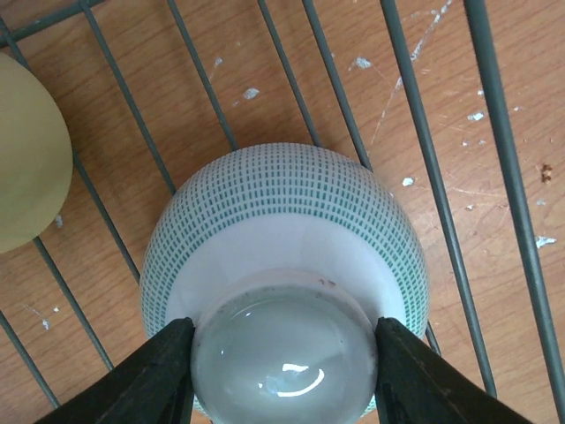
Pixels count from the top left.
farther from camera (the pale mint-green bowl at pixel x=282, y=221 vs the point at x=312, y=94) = point at x=312, y=94
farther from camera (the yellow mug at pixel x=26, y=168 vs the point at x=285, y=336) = yellow mug at pixel x=26, y=168
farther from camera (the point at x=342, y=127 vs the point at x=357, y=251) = point at x=342, y=127
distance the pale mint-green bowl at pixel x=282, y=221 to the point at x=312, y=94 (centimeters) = 7.8
